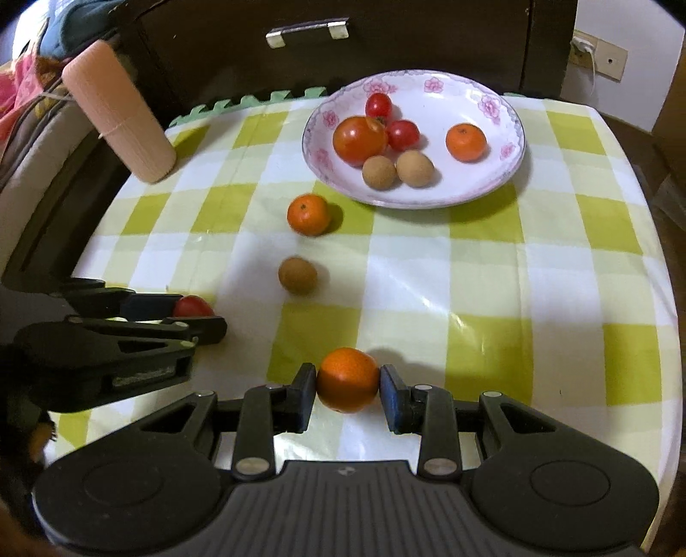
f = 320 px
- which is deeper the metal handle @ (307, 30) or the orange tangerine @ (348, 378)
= metal handle
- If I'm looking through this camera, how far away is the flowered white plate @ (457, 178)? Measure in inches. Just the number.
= 9.0
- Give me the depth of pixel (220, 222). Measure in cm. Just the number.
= 26.9
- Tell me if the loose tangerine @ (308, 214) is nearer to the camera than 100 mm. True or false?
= false
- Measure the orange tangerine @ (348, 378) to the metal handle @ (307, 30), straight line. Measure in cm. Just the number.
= 33.3
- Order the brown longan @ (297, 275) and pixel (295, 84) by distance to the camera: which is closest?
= brown longan @ (297, 275)
